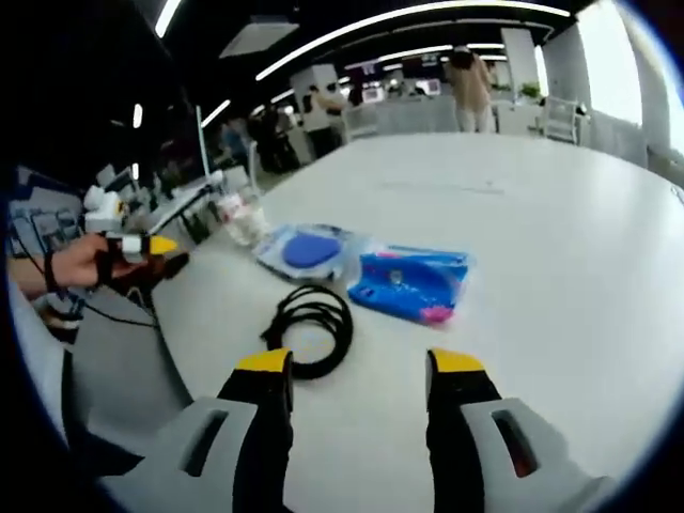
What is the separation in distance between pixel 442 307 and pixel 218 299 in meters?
0.357

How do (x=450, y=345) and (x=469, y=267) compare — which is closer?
(x=450, y=345)

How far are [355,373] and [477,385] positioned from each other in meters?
0.155

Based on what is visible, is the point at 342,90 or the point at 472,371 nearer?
the point at 472,371

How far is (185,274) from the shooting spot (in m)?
0.467

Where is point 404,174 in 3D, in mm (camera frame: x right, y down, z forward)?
(134, -197, 556)

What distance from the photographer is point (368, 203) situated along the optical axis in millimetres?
471

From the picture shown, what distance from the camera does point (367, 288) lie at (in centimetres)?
27.5

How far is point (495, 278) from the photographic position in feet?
0.772

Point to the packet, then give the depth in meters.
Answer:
(308, 252), 0.362 meters

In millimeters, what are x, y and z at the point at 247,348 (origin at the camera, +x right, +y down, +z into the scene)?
(-135, 126, 248)

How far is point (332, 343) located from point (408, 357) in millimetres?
83

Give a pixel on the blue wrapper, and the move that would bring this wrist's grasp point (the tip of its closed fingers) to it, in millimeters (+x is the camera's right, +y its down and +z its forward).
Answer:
(410,283), offset (57, -16, 130)

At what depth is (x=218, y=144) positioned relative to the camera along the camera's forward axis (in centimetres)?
373.2

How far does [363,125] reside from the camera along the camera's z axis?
9.022 ft

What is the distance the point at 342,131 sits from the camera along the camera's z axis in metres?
3.193

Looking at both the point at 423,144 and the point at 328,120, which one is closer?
the point at 423,144

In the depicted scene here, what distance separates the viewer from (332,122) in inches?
124.32

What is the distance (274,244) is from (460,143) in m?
0.714

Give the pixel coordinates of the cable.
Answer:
(312, 325)
